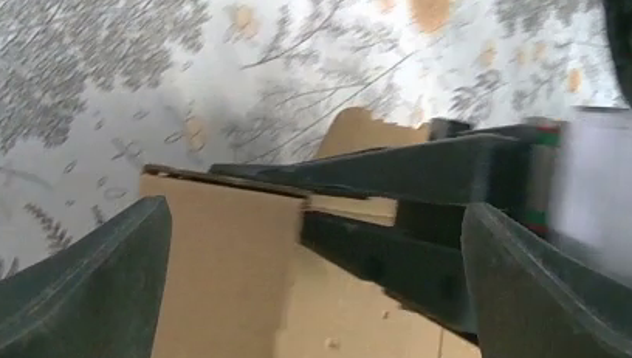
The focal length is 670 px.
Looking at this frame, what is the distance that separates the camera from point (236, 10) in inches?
12.80

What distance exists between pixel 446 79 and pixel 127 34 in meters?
0.236

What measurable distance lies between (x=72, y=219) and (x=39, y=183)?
0.068ft

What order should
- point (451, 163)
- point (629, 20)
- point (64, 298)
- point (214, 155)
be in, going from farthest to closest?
point (629, 20), point (214, 155), point (451, 163), point (64, 298)

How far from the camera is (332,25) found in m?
0.371

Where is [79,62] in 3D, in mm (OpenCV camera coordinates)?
(-98, -48, 275)

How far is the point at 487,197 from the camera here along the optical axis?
0.616 ft

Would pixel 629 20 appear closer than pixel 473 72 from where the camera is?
No

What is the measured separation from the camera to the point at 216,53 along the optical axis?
0.320 meters

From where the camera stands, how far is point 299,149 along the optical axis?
364 mm

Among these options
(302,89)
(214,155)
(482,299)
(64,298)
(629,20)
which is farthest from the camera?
(629,20)

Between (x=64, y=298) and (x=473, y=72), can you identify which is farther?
(x=473, y=72)

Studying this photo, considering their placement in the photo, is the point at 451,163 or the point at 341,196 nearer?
the point at 451,163

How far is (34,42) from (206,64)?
81mm

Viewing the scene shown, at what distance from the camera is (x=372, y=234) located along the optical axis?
0.717 feet

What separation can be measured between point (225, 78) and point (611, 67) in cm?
45.0

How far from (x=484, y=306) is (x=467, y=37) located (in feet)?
1.184

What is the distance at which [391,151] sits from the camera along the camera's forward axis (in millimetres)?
217

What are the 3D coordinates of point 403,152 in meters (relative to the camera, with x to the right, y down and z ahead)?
(0.028, -0.009, 0.213)

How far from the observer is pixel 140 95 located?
29.5 cm

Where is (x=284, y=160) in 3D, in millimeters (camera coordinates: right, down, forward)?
(-17, -11, 358)

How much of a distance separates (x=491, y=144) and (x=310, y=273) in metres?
0.080

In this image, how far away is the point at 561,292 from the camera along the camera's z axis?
0.091 m
